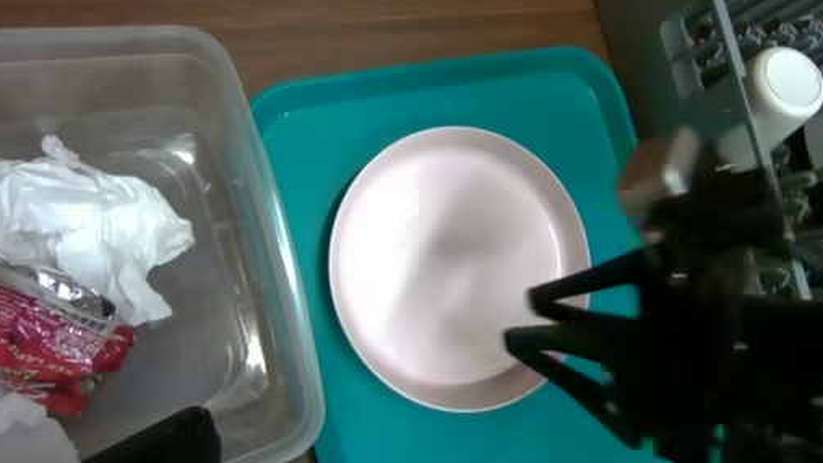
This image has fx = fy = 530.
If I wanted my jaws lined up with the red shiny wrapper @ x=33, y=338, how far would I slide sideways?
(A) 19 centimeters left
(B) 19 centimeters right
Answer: A
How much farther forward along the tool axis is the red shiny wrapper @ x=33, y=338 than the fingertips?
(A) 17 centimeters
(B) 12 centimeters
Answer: B
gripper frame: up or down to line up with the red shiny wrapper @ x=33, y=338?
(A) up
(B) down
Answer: B
